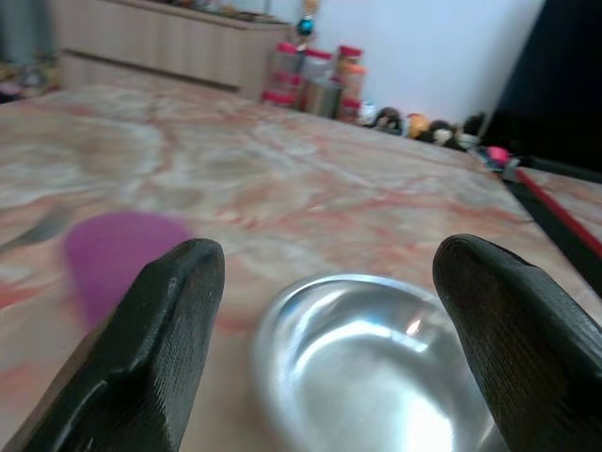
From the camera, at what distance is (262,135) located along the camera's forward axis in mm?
724

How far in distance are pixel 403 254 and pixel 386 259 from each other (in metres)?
0.029

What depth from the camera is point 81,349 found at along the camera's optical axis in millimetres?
61

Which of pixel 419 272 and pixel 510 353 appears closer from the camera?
pixel 510 353

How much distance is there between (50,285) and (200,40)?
36.42 inches

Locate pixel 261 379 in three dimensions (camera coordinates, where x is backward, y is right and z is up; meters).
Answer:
(-0.211, -0.023, -0.085)

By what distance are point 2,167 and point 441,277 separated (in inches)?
20.10

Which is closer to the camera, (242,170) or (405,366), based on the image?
(405,366)

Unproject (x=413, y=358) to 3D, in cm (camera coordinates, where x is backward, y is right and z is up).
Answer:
(-28.7, 8.4, -10.0)

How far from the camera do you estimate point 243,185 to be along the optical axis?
1.675 ft

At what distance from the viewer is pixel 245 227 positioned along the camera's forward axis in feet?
1.372

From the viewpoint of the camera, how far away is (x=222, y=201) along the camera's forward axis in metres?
0.460

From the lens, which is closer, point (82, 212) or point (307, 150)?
point (82, 212)

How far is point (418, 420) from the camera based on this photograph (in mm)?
247

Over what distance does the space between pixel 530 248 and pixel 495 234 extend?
1.89 inches

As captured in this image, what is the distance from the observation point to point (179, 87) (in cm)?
91.2

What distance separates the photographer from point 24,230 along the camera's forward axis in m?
0.344

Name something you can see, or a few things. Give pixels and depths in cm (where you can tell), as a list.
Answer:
- large bowl [375,367]: 27.6 cm
- cup [109,259]
